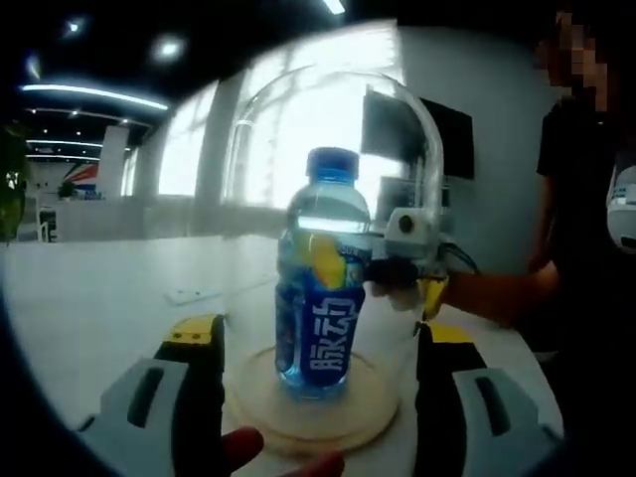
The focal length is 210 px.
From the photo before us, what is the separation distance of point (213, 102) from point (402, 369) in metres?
3.461

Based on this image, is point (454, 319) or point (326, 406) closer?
point (326, 406)

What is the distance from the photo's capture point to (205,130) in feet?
7.960

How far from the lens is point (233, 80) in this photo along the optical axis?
2195mm

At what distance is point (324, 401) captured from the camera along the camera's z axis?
14.1cm

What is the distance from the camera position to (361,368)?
0.637 feet

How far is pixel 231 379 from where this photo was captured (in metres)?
0.151

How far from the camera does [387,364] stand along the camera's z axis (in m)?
0.215

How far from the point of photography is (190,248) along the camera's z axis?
689 mm

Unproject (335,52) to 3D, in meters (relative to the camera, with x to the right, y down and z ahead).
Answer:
(0.125, -1.721, 1.472)

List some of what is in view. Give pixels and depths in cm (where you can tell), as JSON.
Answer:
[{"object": "clear dome cover", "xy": [397, 130]}, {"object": "white worktop", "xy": [89, 298]}, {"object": "Mizone bottle", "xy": [321, 278], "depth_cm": 12.7}]

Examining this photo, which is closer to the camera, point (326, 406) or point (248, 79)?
point (326, 406)

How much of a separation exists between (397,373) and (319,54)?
7.802 ft

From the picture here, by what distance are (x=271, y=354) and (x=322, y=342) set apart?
0.357ft

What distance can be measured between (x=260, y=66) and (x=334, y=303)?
2903mm

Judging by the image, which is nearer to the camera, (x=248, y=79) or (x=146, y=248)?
(x=146, y=248)

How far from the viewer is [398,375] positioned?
7.58 inches

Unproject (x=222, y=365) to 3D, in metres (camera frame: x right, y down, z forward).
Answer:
(-0.043, 0.057, 0.069)
